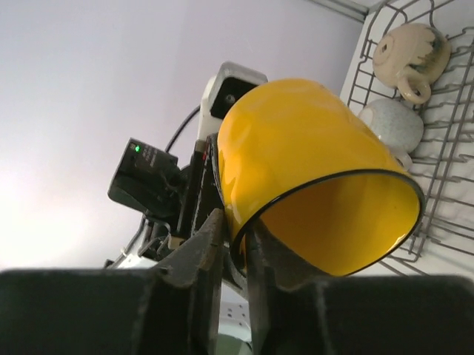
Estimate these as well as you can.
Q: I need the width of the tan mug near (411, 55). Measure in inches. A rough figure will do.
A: 4 inches
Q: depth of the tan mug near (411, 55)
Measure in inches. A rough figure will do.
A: 17 inches
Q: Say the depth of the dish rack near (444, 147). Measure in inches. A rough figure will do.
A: 17 inches
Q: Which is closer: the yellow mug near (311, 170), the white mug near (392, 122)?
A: the yellow mug
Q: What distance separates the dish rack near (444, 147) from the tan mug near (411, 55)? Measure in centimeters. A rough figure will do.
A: 15 centimeters
